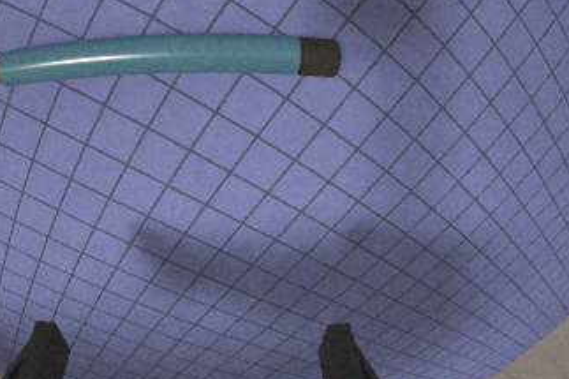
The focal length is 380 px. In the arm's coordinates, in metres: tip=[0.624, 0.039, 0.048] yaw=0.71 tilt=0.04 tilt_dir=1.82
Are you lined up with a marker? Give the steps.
Marker: at (162, 57)
Going straight down, the gripper lands at: (195, 220)
Offset right in the image ≈ -0.007 m
Offset up in the image ≈ 0.070 m
Image right, in the arm's axes = (cos(yaw), sin(yaw)) = (cos(0.71), sin(0.71)) = (0.758, 0.652)
Image up, in the arm's axes = (-sin(yaw), cos(yaw)) = (-0.652, 0.758)
Move = offset right × image right + offset up × image up = -0.007 × (0.758, 0.652) + 0.070 × (-0.652, 0.758) = (-0.051, 0.048) m
Target = tip + move = (0.624, 0.039) + (-0.051, 0.048) = (0.573, 0.087) m
Length of the move = √((-0.051)² + 0.048²) = 0.070 m
Lined up (within 0.02 m)? 0.070 ≥ 0.02, so no
